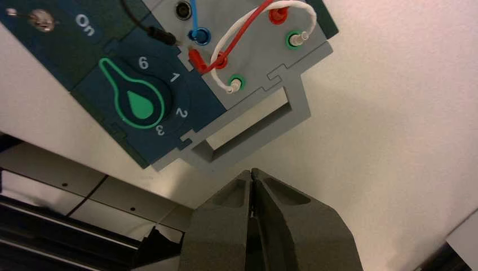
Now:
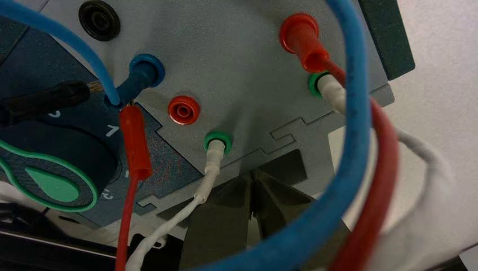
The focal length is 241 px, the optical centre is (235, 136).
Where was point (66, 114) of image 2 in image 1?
[151, 67]
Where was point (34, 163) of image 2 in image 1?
[133, 88]
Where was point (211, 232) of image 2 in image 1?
on the gripper
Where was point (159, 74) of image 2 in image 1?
[208, 37]
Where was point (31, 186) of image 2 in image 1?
[125, 106]
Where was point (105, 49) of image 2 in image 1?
[182, 24]
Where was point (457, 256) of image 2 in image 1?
[445, 242]
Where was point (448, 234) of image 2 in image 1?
[430, 214]
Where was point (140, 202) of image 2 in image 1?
[181, 137]
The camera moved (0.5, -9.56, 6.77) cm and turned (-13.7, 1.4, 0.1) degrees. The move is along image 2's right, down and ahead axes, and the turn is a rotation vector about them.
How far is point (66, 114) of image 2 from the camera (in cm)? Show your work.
Same point in image 1: (151, 67)
Lens distortion: small
With the camera's turn undone = (151, 67) rotated by (13.7, -1.4, -0.1) degrees = (135, -2)
Parallax in y = -2 - 114 = -116 px
Pixels from centre = -2 - 136 = -138 px
Depth = (focal length * move down - pixels from centre * move ahead) / parallax = (241 * (-9.56) - (-138) * 6.77) / (-116) = (-2303.96 - (-934.26)) / (-116) = -1369.7 / (-116) = 11.8 cm
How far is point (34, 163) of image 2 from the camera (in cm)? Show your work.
Same point in image 1: (133, 88)
Lens distortion: small
With the camera's turn undone = (133, 88) rotated by (13.7, -1.4, -0.1) degrees = (117, 23)
Parallax in y = 23 - 163 = -140 px
Pixels from centre = 23 - 136 = -113 px
Depth = (focal length * move down - pixels from centre * move ahead) / parallax = (241 * (-9.56) - (-113) * 6.77) / (-140) = (-2303.96 - (-765.01)) / (-140) = -1538.95 / (-140) = 11.0 cm
